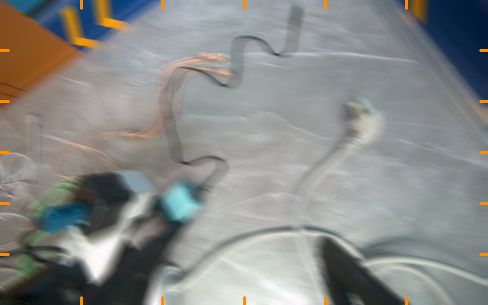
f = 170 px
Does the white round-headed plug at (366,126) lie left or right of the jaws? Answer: right
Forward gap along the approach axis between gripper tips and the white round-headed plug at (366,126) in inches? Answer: 4.7
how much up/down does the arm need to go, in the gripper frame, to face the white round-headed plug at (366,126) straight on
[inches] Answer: up: 0.9
